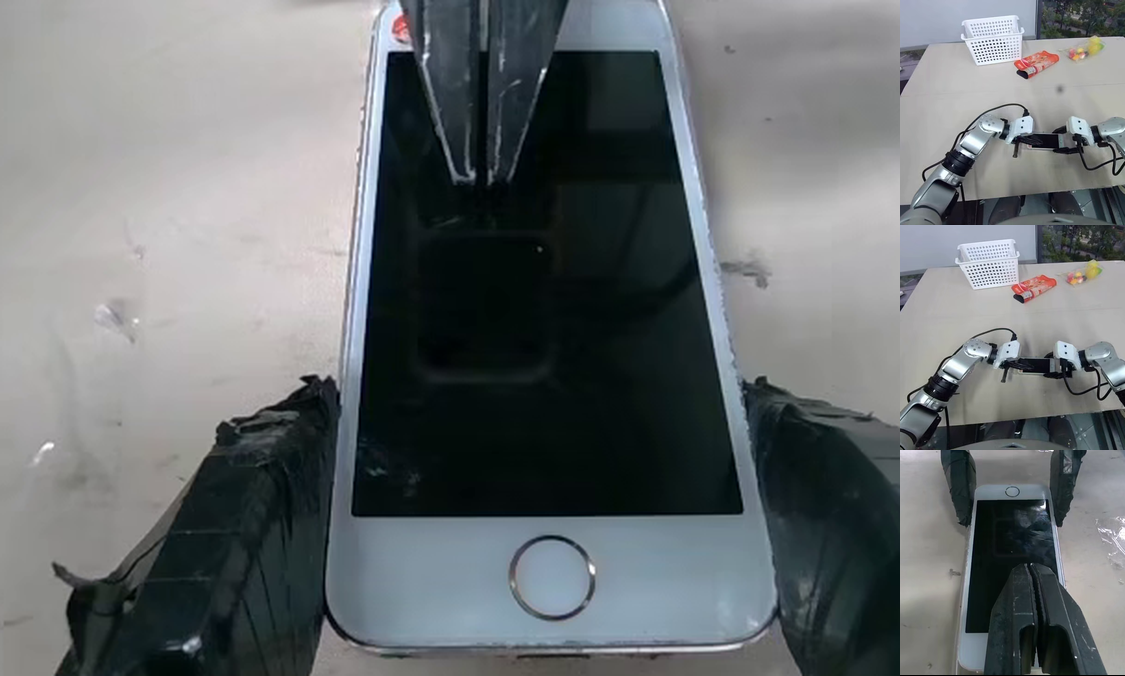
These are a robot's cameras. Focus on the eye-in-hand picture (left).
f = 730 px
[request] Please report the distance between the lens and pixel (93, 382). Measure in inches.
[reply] 4.7 in
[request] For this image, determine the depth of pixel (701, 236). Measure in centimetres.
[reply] 11.0 cm
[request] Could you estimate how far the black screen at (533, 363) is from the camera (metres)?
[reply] 0.101 m
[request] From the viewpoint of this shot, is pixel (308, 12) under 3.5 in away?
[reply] no
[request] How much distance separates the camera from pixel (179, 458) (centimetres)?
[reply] 11.5 cm
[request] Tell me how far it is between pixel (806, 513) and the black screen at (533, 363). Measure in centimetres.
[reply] 3.9 cm
